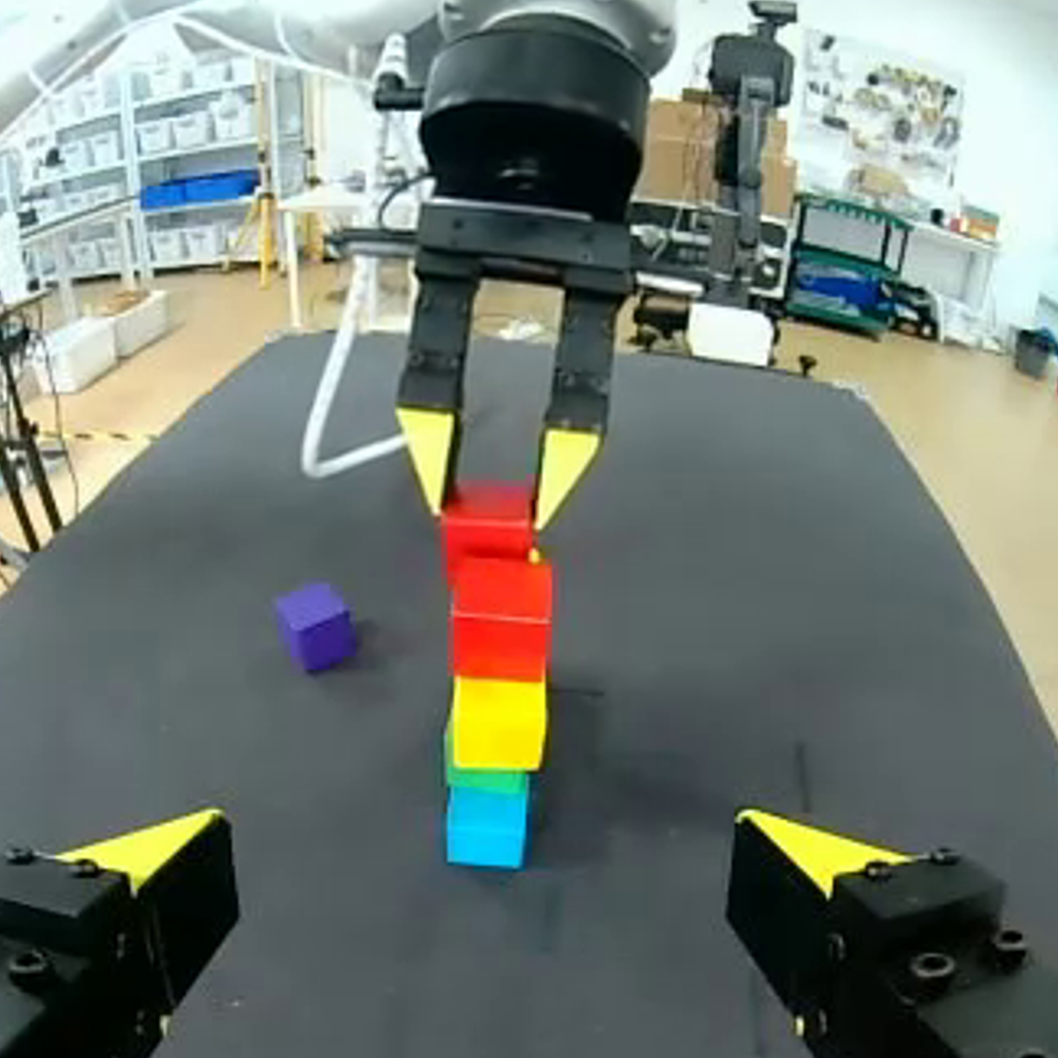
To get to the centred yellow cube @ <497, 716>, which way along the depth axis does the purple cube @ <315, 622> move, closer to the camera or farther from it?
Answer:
Closer.
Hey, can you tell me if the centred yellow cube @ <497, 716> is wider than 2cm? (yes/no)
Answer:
Yes.
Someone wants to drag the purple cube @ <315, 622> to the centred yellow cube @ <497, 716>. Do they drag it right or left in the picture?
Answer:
Right.
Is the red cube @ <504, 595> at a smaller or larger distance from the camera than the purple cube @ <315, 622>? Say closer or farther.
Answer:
Closer.
